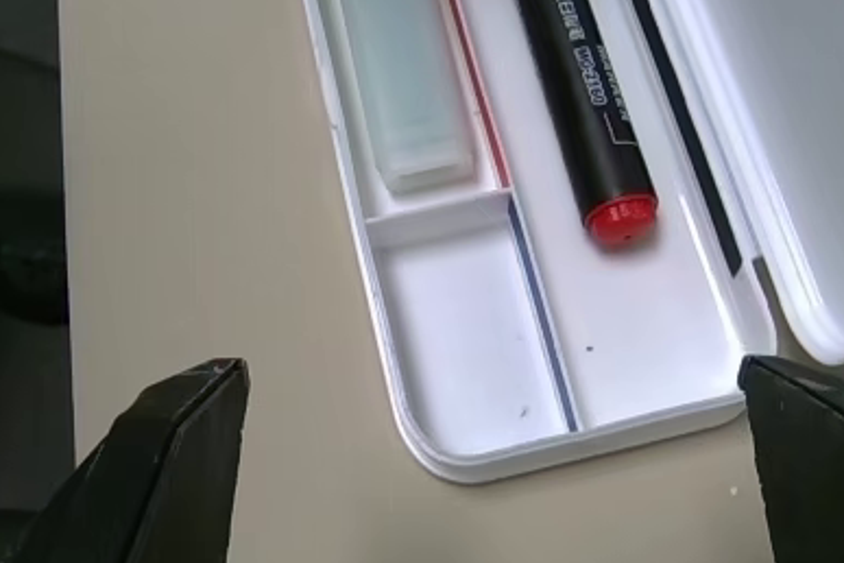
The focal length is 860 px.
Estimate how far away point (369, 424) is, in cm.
20.1
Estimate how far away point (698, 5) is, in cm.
21.3
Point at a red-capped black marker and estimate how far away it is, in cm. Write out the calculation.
Pixel: (607, 171)
Edge pixels: (532, 49), (597, 28)
Apparent size = √((597 - 532)² + (49 - 28)²) = 68 px
True size ≈ 1.7 cm
Distance = focal length · true size / apparent size = 860 · 1.7 / 68 = 21.5 cm
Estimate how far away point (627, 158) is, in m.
0.204
